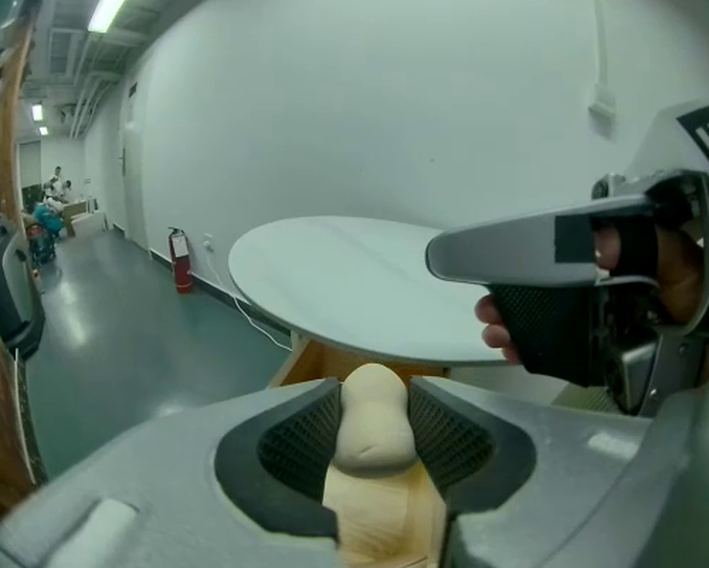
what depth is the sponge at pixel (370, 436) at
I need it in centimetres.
8.6 centimetres, roughly.
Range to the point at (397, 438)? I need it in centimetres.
It's 8.6 centimetres away.
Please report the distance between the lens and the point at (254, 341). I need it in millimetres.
Depth: 1157 millimetres.
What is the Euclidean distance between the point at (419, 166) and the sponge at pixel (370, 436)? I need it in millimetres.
Roughly 742 millimetres.
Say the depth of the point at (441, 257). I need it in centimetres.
The depth is 10.7 centimetres.
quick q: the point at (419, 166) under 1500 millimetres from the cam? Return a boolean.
True
